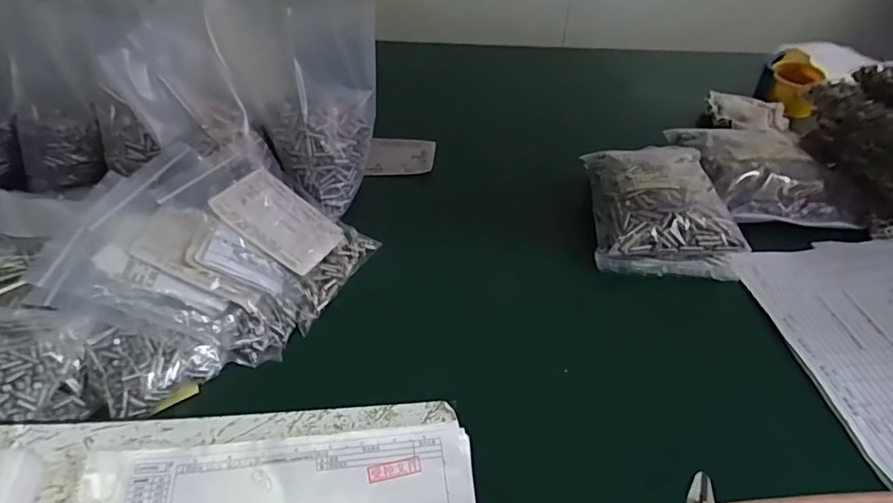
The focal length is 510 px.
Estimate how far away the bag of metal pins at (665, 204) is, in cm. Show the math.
Endpoints: (595, 248), (751, 248)
True size ≈ 17.7 cm
Size in pixels = 751 − 595 = 156 px
Depth = focal length × true size / size in pixels = 510 × 17.7 / 156 = 57.9 cm
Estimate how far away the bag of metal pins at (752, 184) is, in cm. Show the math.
Endpoints: (664, 132), (864, 226)
True size ≈ 27.6 cm
Size in pixels = √((864 − 664)² + (226 − 132)²) = 221 px
Depth = focal length × true size / size in pixels = 510 × 27.6 / 221 = 63.7 cm
